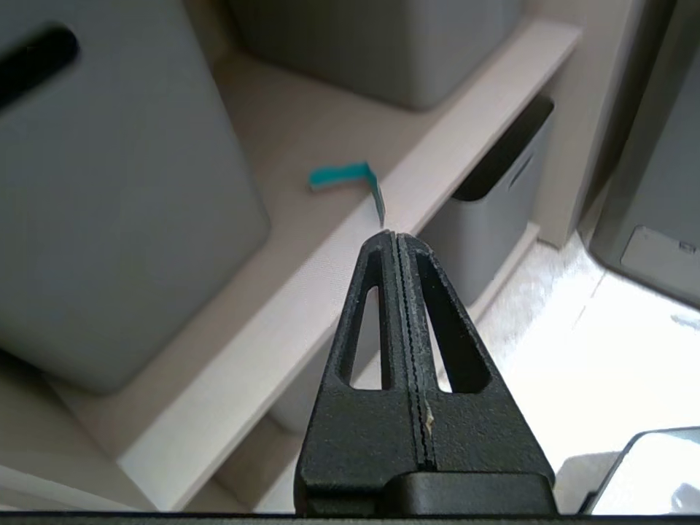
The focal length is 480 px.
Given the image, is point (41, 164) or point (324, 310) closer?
point (41, 164)

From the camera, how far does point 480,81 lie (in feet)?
1.98

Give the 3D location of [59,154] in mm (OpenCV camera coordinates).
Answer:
(-168, -63, 276)

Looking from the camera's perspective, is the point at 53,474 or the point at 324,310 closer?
the point at 53,474

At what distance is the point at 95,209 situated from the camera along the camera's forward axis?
1.021ft

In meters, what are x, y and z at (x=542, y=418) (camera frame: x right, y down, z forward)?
(0.311, 0.253, 0.763)

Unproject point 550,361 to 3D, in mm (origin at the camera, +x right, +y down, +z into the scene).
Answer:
(345, 170, 815)

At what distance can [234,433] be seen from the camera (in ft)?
1.28

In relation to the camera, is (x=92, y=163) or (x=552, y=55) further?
(x=552, y=55)

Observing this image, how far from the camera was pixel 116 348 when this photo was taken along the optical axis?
38.0cm

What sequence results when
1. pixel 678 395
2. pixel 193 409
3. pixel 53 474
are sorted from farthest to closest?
pixel 678 395
pixel 193 409
pixel 53 474

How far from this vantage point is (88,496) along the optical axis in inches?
10.81

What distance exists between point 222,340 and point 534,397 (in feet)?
1.86

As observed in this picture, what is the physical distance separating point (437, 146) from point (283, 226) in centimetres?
20.0

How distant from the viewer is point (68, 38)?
254mm

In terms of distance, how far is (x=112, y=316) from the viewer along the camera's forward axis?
1.191ft

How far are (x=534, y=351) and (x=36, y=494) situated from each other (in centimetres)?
76.1

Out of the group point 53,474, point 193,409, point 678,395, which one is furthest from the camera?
point 678,395

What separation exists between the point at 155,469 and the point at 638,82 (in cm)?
80.6

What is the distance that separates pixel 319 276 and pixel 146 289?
0.16m

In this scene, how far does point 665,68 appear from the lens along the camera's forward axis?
58.6 cm

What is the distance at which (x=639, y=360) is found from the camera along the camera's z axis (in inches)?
31.24

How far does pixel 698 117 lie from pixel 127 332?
0.70 metres
